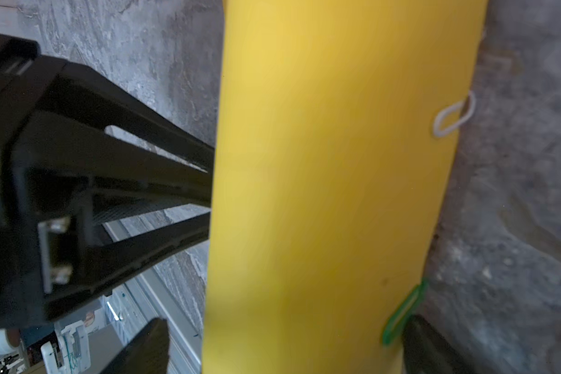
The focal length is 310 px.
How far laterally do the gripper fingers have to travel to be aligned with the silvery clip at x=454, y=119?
Right by 42 millimeters.

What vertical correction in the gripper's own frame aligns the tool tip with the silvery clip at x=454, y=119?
Up by 61 millimeters.

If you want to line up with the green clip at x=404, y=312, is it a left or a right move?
Right.

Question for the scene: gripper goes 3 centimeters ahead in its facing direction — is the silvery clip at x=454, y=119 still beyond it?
Nope.

